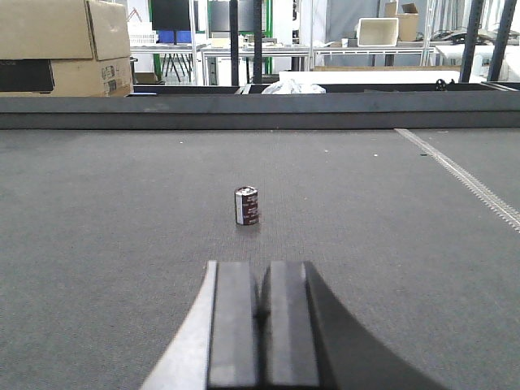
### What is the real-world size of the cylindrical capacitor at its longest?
48 millimeters

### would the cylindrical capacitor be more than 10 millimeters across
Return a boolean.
True

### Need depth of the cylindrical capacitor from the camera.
482 millimeters

